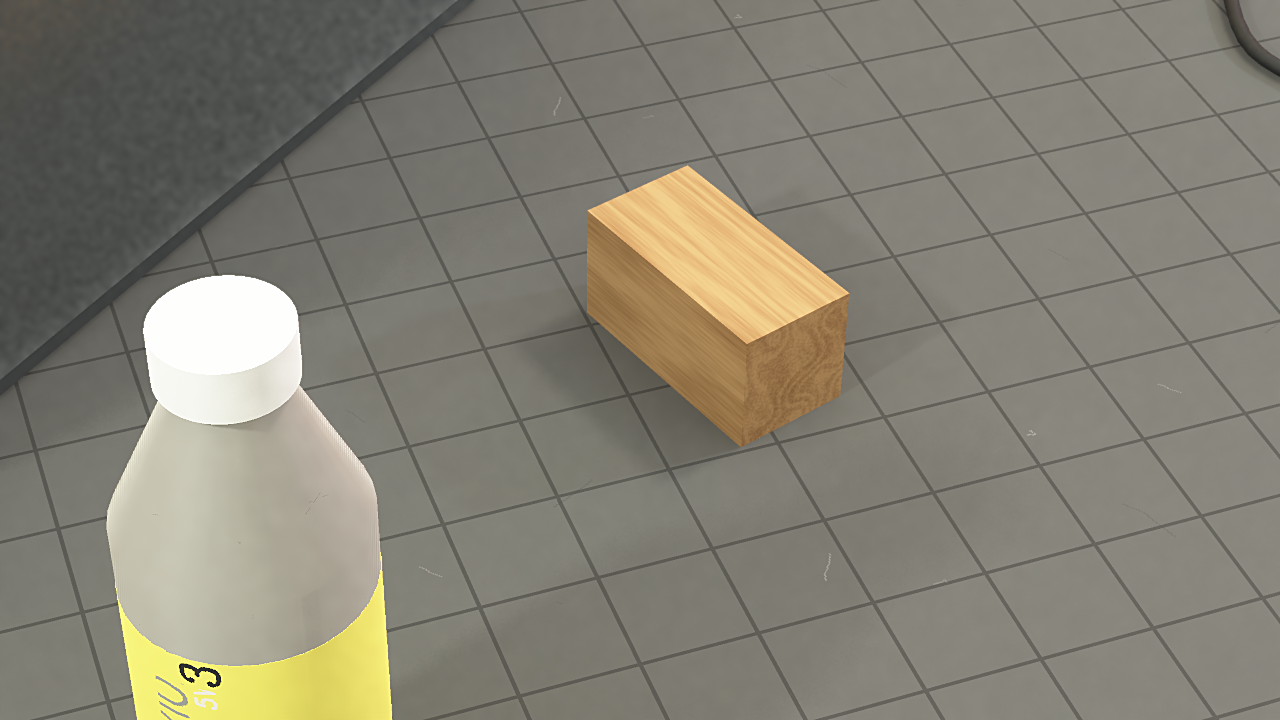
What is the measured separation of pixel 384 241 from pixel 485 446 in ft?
0.320

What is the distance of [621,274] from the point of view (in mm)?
758

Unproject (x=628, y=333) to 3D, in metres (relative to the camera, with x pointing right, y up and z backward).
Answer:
(-0.003, 0.008, -0.768)

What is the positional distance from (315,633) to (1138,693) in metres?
0.236

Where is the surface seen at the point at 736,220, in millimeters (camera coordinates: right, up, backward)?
(28, 40, -757)

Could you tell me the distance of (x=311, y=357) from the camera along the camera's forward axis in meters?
0.767

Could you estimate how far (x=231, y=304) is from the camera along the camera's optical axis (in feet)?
1.713

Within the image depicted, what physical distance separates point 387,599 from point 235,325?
0.626ft

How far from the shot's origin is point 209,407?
20.16 inches

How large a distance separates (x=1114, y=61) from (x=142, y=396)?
1.140ft

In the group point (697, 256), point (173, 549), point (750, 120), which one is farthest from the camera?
point (750, 120)

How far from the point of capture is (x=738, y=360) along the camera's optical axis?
723mm

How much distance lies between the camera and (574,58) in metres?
0.883

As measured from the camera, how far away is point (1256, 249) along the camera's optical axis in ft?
2.664

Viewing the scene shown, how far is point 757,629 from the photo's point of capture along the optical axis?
68.9cm

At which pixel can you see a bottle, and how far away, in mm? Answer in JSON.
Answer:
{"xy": [245, 526], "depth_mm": 526}

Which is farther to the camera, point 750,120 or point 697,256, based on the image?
point 750,120

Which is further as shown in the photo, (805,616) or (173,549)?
(805,616)
